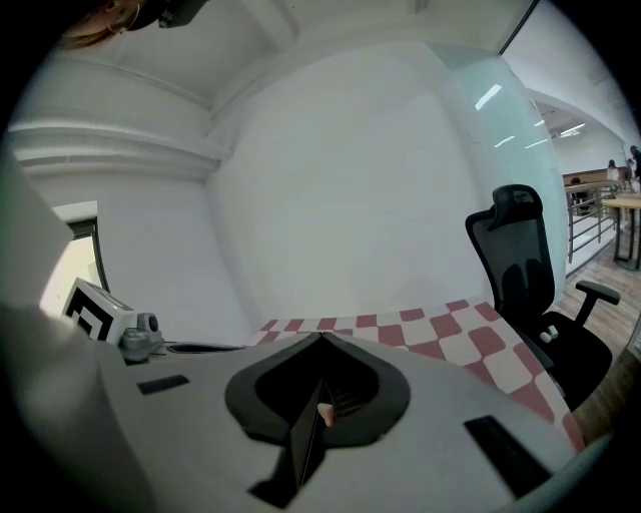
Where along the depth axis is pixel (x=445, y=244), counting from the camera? 32.6 inches
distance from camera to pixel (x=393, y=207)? 34.9 inches
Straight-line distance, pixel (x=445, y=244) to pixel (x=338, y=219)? 29.0 inches
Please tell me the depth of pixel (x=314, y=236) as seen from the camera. 42.4 inches
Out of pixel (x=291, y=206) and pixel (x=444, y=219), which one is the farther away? Pixel (x=291, y=206)
